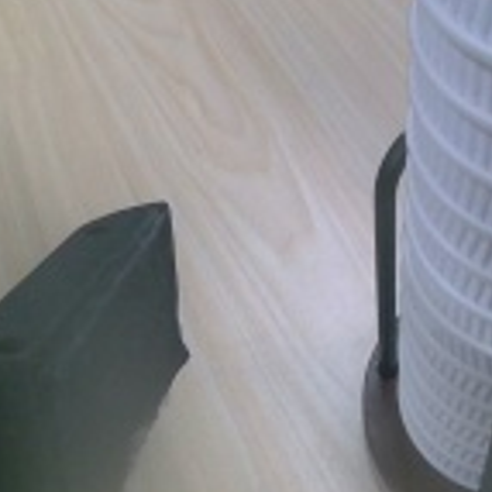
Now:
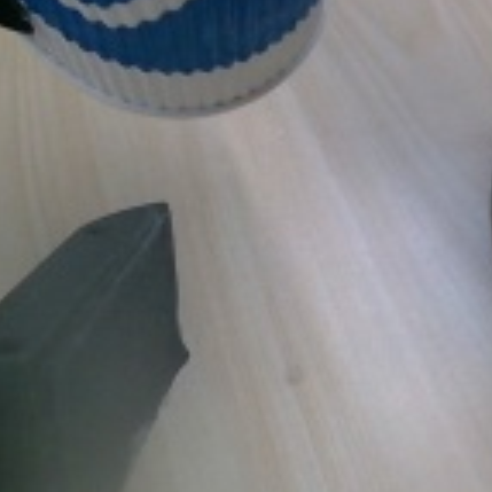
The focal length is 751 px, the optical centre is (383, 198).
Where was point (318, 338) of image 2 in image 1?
out of view
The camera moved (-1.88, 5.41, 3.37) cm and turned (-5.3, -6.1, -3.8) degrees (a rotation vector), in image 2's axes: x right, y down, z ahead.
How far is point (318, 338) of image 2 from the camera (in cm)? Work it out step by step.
In image 1: out of view, so can't triangulate
Depth: about 23.9 cm
